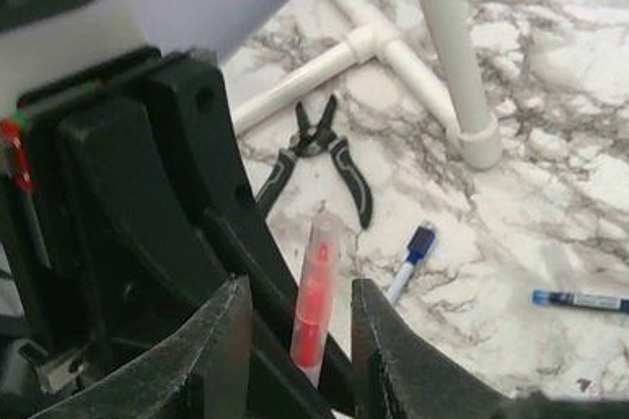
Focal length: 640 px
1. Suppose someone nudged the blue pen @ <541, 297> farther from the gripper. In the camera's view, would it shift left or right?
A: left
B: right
B
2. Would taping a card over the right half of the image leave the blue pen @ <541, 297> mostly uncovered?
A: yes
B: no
B
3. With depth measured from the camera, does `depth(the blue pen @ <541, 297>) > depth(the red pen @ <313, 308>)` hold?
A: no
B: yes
B
